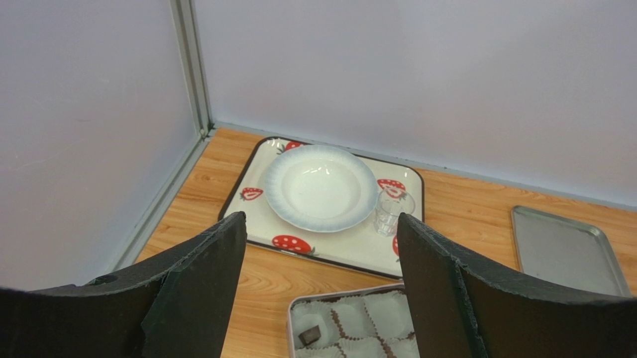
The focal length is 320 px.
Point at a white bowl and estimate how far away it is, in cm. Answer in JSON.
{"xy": [321, 190], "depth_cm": 61.2}
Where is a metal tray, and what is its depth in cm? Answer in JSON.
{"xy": [565, 250], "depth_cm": 60.7}
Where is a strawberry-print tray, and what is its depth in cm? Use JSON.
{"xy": [355, 249], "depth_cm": 55.2}
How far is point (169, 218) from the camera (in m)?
0.553
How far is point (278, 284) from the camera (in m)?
0.499
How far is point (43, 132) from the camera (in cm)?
36.5
